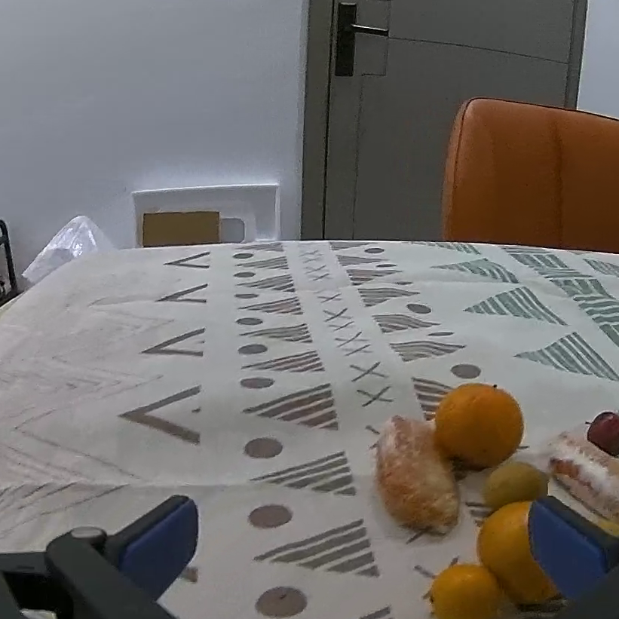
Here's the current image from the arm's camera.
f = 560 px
Q1. I'm trying to figure out which is smaller in real life, the small orange fruit at (x=478, y=418) or the small yellow fruit at (x=466, y=596). Which is it?
A1. The small yellow fruit

Q2. Judging by depth from the camera, is the dark red fruit at (x=608, y=432) farther or closer than the small yellow fruit at (x=466, y=596)?
A2. Farther

Q3. To get to the small yellow fruit at (x=466, y=596), what vertical direction in the photo does the dark red fruit at (x=608, y=432) need to move in?
A3. Down

Q4. Determine whether the small orange fruit at (x=478, y=418) is down or up from the small yellow fruit at (x=466, y=596) in the image.
A4. Up

Q5. With the dark red fruit at (x=608, y=432) as the goal, is the required motion of the small orange fruit at (x=478, y=418) to the left or to the right in the image?
A5. Right

Q6. If the robot picked up the small yellow fruit at (x=466, y=596), which horizontal direction would it need to carry it to reach the dark red fruit at (x=608, y=432)?
A6. Right

